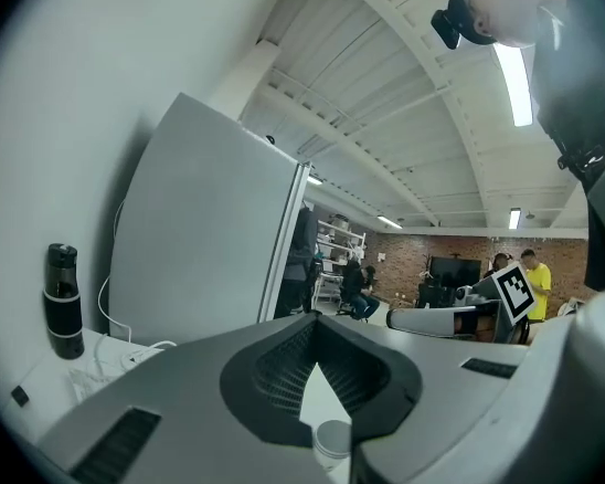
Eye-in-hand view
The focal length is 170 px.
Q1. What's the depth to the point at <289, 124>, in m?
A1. 2.213 m.

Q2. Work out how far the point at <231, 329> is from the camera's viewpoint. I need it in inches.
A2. 21.9 in.

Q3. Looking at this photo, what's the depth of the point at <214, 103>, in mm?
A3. 901 mm.

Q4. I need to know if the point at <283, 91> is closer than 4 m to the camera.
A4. Yep.

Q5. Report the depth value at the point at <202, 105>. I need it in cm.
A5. 39.7 cm.

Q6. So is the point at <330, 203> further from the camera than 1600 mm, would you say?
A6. Yep.

